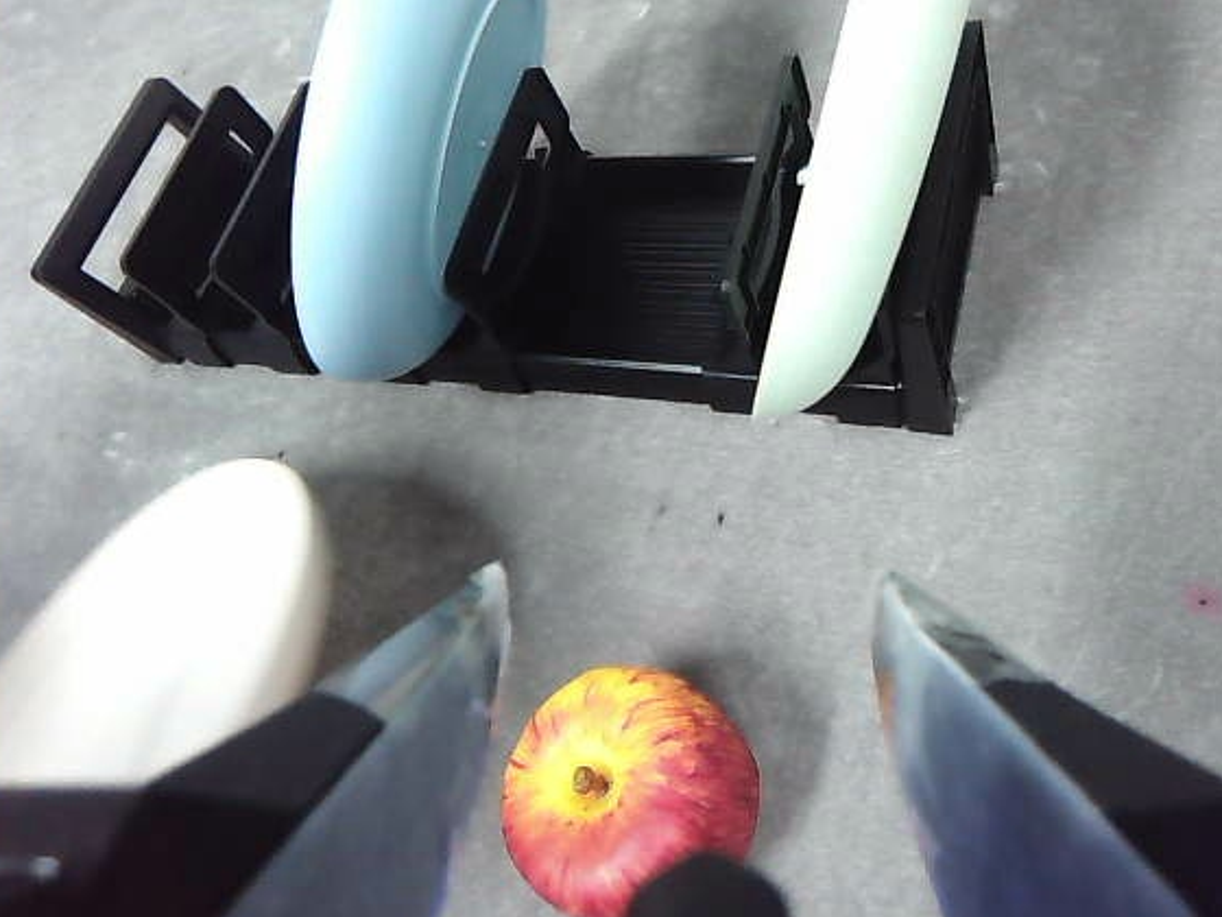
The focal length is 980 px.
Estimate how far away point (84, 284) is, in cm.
45.6
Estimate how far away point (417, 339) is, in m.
0.361
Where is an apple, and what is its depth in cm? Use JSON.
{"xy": [633, 776], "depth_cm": 26.5}
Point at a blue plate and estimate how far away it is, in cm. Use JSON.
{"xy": [435, 27], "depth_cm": 28.8}
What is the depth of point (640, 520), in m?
0.375
